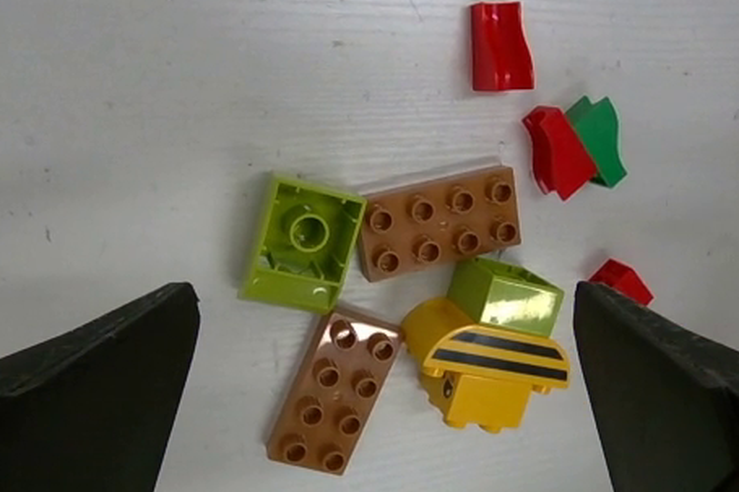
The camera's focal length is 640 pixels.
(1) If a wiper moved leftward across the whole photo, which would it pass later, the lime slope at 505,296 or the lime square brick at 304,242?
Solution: the lime square brick
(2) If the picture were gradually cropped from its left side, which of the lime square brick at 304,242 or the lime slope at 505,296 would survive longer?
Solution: the lime slope
